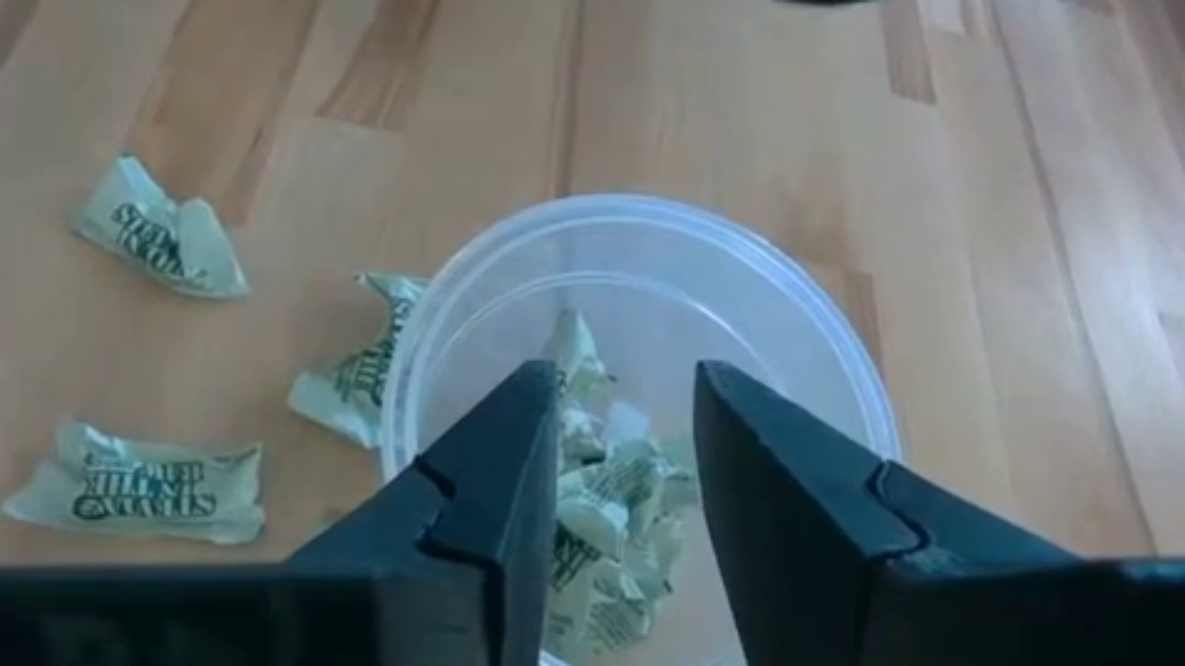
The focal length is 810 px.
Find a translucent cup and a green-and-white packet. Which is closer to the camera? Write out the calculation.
Translucent cup: at (689, 294), depth ≈ 20.0 cm
Green-and-white packet: at (165, 234), depth ≈ 23.3 cm
Depths: 20.0 < 23.3
Closer to the camera: translucent cup
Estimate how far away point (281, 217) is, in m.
0.25
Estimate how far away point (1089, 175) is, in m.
0.36
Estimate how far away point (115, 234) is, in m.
0.23
